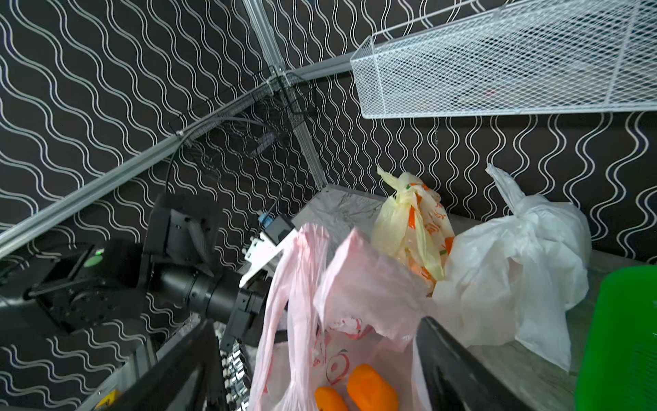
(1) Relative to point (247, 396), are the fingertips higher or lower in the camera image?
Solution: Higher.
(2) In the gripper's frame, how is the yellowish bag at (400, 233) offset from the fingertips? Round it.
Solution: 15 cm right, 15 cm down, 30 cm forward.
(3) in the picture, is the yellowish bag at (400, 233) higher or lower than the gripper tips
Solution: Higher.
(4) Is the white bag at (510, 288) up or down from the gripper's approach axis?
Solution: Down.
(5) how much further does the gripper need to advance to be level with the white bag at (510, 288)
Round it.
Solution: 17 cm.
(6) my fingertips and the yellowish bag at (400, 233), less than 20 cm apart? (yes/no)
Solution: No.
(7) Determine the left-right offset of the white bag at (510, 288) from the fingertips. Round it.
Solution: 26 cm right.
